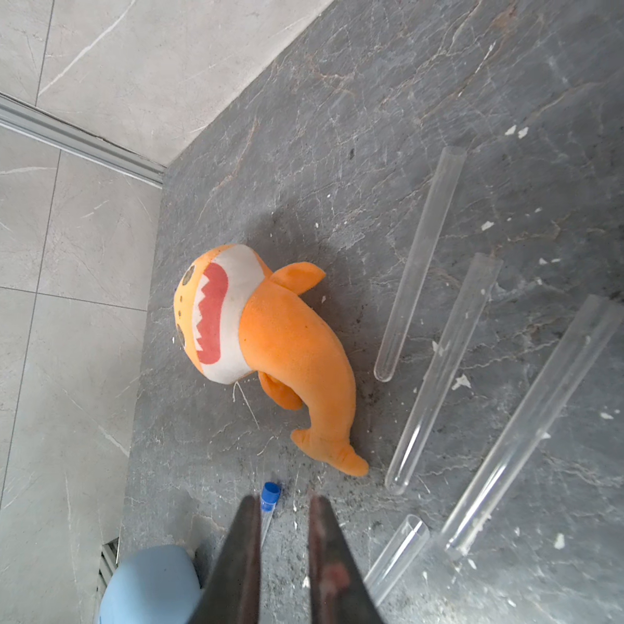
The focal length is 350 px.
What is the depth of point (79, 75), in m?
0.533
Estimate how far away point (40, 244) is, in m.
0.629
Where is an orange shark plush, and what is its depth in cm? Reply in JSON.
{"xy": [248, 326], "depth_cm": 26.8}
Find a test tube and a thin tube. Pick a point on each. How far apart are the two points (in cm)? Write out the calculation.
Test tube: pixel (452, 154), depth ≈ 23.1 cm
Thin tube: pixel (598, 319), depth ≈ 16.1 cm
Offset across the image ≈ 10.6 cm
Depth offset = 23.1 − 16.1 = 7.0 cm
Total distance = √(offset across the image² + depth offset²) = √(10.6² + 7.0²) = 12.7 cm
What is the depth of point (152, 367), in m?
0.620
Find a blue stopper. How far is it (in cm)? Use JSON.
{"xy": [272, 490], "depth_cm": 31.8}
